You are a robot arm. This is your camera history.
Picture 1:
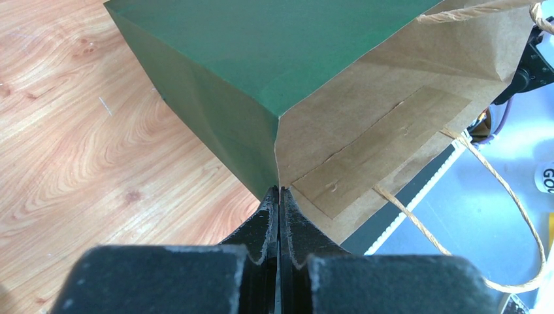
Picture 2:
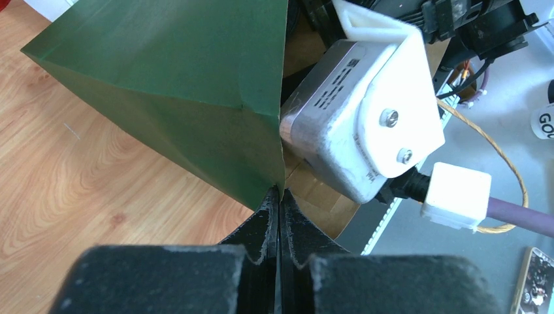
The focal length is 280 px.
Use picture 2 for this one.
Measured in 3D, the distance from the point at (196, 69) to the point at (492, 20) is 16.5 in.
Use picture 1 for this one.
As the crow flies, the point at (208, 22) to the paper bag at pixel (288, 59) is 2.9 in.
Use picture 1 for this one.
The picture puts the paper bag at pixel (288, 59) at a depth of 4.9 in.
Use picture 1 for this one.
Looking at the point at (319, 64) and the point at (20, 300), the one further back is the point at (20, 300).
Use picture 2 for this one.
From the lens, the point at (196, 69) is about 4.3 in away.
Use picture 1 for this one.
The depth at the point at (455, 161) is 19.3 in.
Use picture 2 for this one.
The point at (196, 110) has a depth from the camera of 4.4 in.
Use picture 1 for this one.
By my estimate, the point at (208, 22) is 6.6 in from the camera.
